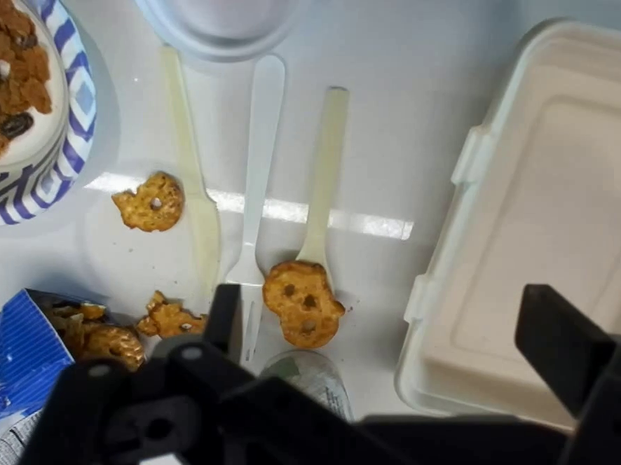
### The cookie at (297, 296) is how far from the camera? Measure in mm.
317 mm

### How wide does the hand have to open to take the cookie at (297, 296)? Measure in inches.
1.4 in

